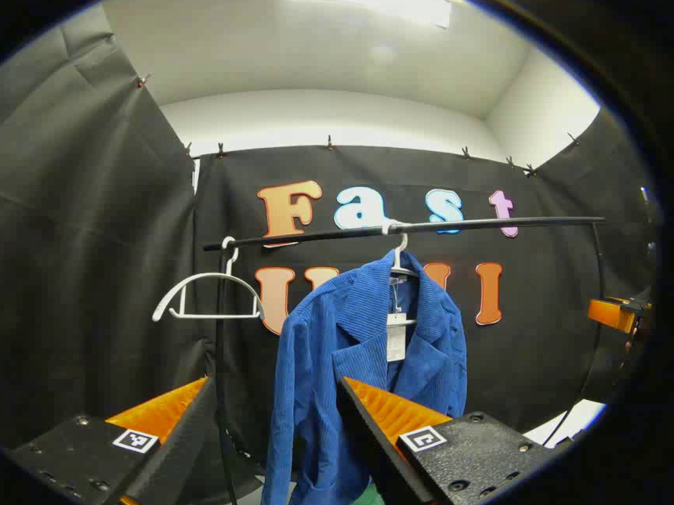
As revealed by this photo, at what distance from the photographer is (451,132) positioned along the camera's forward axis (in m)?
2.555

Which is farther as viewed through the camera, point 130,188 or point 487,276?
point 487,276

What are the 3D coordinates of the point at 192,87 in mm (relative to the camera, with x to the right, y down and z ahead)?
(-1464, -2224, 1909)

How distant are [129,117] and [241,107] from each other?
2173 millimetres

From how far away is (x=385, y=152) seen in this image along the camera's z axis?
1216 millimetres

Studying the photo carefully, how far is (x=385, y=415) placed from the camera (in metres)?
0.095

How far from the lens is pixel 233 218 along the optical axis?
103.5cm

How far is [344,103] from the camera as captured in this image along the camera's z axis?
92.34 inches

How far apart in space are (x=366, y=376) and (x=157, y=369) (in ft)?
2.310

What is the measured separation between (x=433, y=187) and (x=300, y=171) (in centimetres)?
65.0

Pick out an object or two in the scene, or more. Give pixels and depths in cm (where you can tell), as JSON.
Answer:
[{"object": "empty white hanger", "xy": [205, 295]}, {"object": "blue corduroy jacket", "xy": [327, 369], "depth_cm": 28.4}, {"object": "black rail", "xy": [405, 229], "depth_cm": 43.4}]

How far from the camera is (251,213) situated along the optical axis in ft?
3.396

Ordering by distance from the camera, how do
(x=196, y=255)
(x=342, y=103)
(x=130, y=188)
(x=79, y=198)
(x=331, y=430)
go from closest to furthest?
1. (x=331, y=430)
2. (x=79, y=198)
3. (x=130, y=188)
4. (x=196, y=255)
5. (x=342, y=103)

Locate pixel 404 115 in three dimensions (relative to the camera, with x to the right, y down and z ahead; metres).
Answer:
(0.883, -1.783, 2.451)

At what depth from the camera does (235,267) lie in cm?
94.3

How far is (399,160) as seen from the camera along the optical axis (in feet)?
3.924

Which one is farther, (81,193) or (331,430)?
(81,193)

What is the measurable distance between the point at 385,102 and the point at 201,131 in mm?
2107
